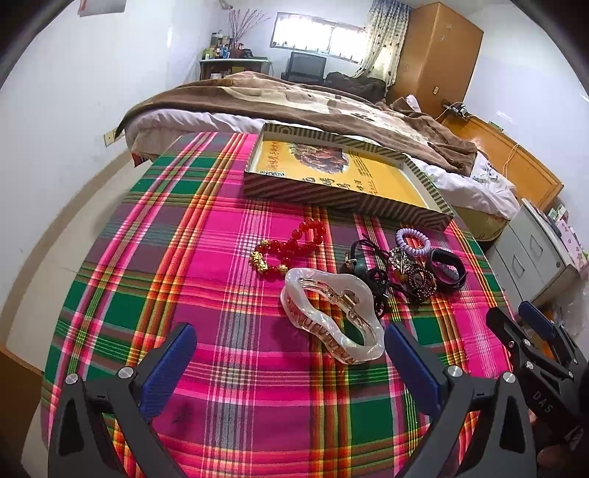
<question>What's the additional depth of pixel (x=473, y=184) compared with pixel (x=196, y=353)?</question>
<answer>59.1 centimetres</answer>
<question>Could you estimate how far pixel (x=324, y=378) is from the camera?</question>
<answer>15.1 centimetres</answer>
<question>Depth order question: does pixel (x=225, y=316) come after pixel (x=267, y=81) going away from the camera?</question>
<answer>nope</answer>
